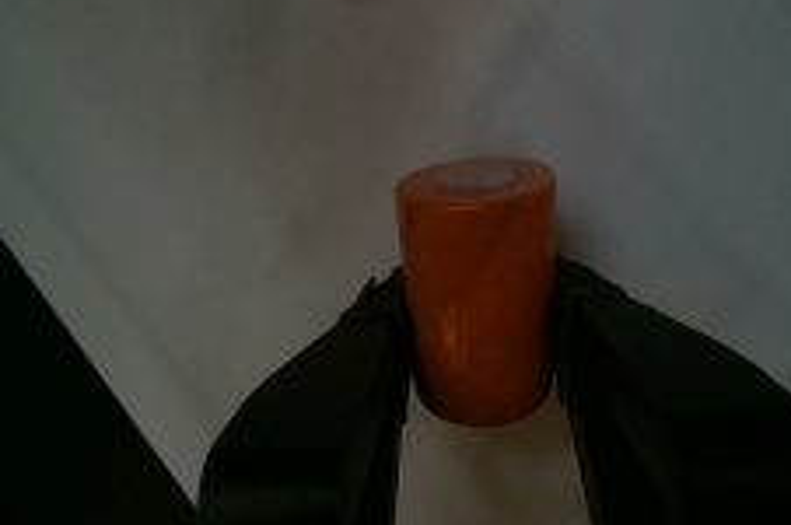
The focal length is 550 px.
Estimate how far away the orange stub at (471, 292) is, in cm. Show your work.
Real size: about 2.9 cm
Opposite edges: (407, 292), (551, 292)
Apparent size = 551 - 407 = 144 px
Depth = focal length * real size / apparent size = 550 * 2.9 / 144 = 11.1 cm
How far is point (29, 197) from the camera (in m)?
0.212
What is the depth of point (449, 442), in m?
0.170
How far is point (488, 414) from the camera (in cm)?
11.0
